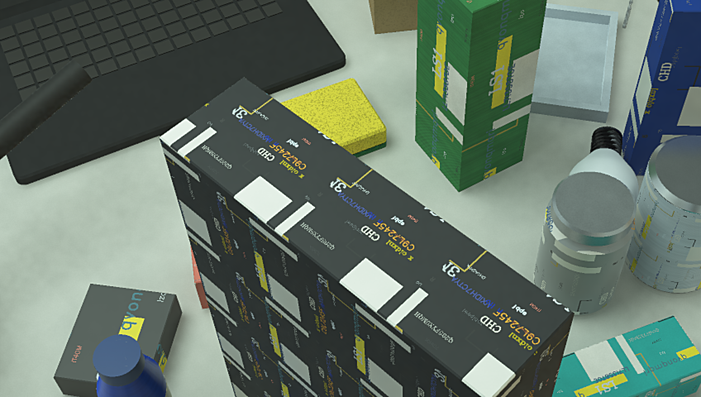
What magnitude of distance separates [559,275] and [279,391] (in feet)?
0.783

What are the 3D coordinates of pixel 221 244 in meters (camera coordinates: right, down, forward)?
(-0.068, 0.024, 0.508)

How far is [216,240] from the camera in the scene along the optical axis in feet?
1.674

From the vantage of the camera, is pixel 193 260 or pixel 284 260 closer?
pixel 284 260

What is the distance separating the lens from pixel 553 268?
2.359 feet

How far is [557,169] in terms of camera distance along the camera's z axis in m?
0.845

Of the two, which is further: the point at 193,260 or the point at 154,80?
the point at 154,80

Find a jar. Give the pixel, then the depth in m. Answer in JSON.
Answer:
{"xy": [585, 241], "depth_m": 0.678}

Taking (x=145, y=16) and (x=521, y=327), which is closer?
(x=521, y=327)

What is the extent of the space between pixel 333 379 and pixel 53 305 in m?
0.355

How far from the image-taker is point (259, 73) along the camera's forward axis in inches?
36.03

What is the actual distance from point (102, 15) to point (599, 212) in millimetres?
548

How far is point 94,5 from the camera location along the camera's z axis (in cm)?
98.3

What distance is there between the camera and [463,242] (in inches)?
16.95

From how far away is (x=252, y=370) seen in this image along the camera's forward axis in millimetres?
617

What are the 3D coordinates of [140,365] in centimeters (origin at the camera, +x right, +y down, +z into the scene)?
(-13.2, 10.4, 61.1)

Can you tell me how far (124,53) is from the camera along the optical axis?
36.97 inches

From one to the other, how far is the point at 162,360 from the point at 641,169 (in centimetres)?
42.7
